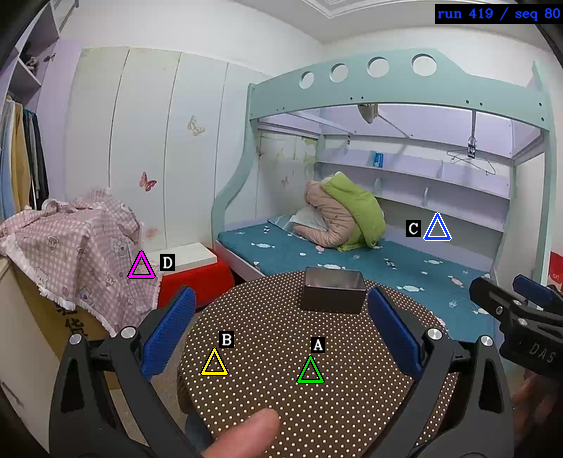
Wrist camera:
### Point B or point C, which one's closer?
point B

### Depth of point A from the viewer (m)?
about 0.3 meters

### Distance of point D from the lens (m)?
about 1.1 meters

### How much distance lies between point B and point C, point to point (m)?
about 1.8 meters

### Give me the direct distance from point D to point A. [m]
about 1.2 meters

